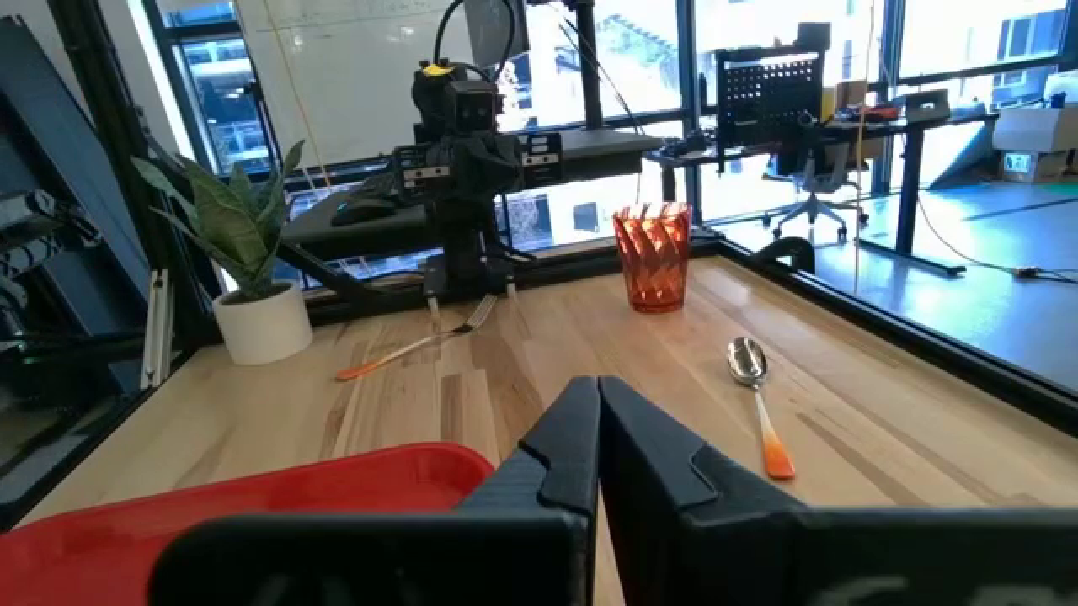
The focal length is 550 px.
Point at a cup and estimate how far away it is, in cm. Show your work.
Position in the image: (649, 224)
Opposite edges: (622, 263), (687, 253)
Apparent size = √((687 − 622)² + (263 − 253)²) = 66 px
Actual size ≈ 7.4 cm
Distance from the camera = focal length × actual size ÷ apparent size = 550 × 7.4 ÷ 66 = 61.7 cm
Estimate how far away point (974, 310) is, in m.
2.504
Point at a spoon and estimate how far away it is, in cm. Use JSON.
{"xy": [747, 359], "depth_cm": 48.0}
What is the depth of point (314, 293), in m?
0.808
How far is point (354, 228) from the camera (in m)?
1.036
